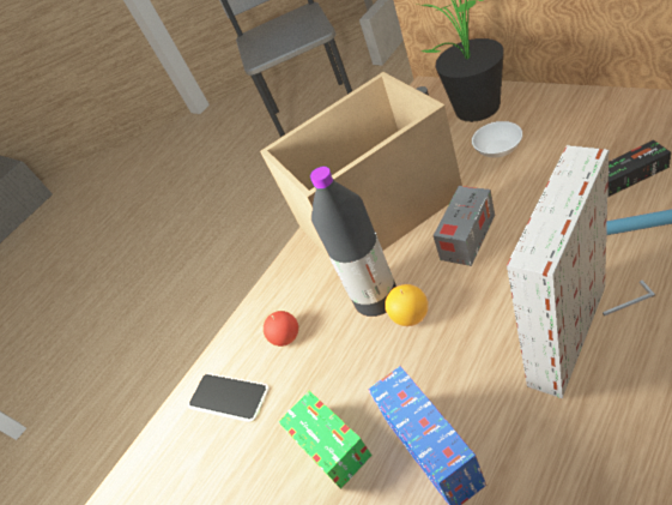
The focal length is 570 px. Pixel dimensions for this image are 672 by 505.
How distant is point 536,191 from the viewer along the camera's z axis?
1110 millimetres

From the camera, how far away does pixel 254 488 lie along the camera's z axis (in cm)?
88.9

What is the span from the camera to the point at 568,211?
2.217 ft

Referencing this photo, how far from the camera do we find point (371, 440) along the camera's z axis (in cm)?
87.8

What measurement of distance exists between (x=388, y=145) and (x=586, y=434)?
554mm

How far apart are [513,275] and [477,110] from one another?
2.358 feet

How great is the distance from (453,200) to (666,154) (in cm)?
38.3

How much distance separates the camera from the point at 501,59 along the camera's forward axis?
121.0cm

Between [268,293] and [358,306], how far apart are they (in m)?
0.225

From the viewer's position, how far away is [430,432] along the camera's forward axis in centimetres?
74.5

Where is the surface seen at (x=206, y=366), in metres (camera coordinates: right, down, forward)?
(-0.248, 0.218, 1.087)

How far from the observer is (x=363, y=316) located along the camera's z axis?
3.427ft

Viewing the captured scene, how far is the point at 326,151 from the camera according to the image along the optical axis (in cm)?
117.8

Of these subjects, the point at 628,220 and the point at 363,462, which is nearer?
the point at 363,462

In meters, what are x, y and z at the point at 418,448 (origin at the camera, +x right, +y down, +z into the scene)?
(0.108, 0.255, 0.737)

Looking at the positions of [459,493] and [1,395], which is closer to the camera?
[459,493]
